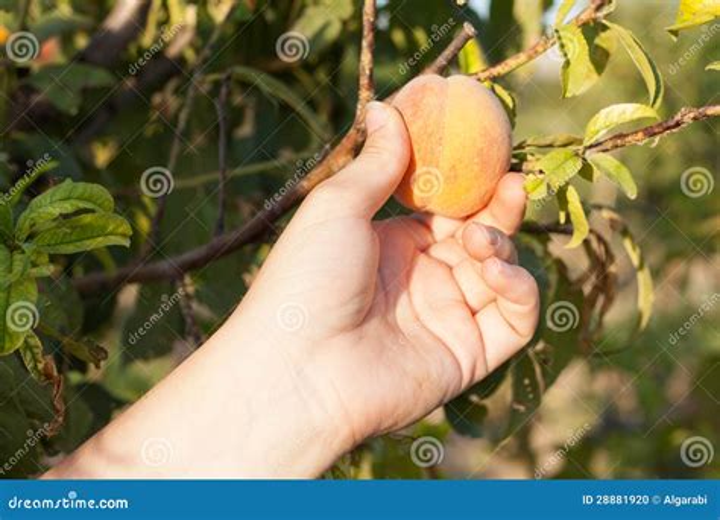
Operator: Give your best guess for how wide the thin twig seen at (222, 152) is. Measure in inches.
Robot: 0.2 inches
Operator: Estimate the real-world distance between the thin twig seen at (222, 152) and the ripe peach seen at (451, 145). Measure in inches.
Robot: 5.5 inches
Operator: Quick question, how long is the thin twig seen at (222, 152), in inches?
Robot: 3.1 inches
